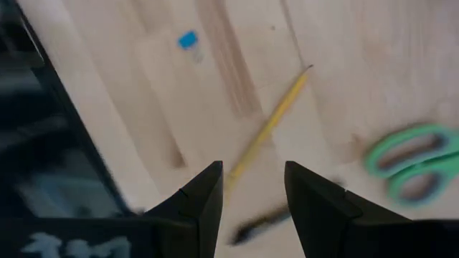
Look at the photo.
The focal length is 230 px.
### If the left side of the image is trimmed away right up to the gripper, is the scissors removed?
No

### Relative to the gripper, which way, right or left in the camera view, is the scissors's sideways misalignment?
Right

